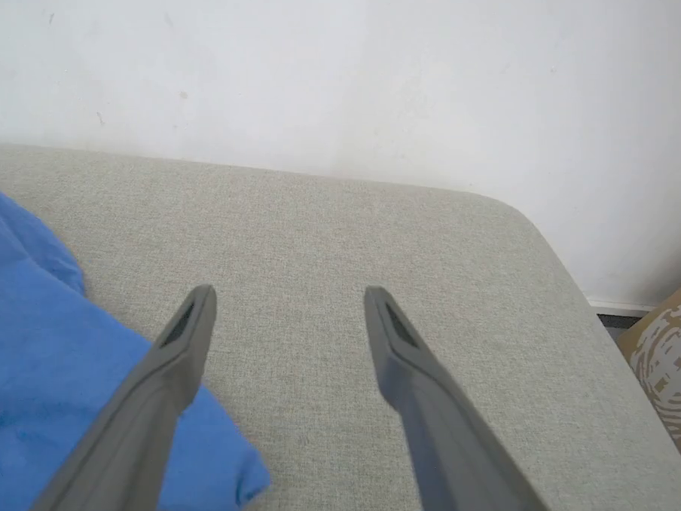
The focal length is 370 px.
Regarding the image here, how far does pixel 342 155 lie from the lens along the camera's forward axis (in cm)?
55.4

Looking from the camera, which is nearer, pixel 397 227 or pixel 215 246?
pixel 215 246

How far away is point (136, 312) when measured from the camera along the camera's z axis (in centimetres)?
25.5

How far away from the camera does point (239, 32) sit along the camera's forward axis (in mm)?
441

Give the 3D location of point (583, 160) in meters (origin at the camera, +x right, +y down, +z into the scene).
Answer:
(0.348, -0.135, 0.578)

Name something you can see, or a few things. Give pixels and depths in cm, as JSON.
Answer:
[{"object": "white wall", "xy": [339, 54], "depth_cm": 46.5}]

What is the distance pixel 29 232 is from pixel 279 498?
0.842 feet

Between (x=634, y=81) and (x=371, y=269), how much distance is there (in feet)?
1.448

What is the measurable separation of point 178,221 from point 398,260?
21.3 cm

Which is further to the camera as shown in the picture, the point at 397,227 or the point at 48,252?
the point at 397,227

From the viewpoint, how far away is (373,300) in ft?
0.343

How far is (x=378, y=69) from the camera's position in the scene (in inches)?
18.90

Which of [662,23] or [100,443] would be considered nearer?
[100,443]

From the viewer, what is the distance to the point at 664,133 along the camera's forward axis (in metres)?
0.555

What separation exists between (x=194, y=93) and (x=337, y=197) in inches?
9.74

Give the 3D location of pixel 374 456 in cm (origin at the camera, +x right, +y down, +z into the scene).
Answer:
(2.1, 12.5, 22.5)

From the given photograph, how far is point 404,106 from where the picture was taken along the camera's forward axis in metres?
0.513

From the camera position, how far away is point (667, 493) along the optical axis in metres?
0.252
